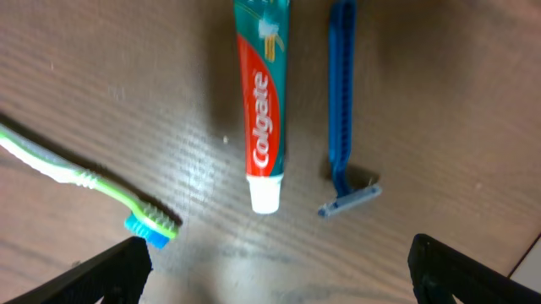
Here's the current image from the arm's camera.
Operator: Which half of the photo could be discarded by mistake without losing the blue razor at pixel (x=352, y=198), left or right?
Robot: Left
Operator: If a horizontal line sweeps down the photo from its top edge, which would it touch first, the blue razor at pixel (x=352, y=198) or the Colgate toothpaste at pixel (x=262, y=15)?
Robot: The Colgate toothpaste
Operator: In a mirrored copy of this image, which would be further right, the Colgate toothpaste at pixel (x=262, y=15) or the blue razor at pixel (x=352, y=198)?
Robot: The Colgate toothpaste
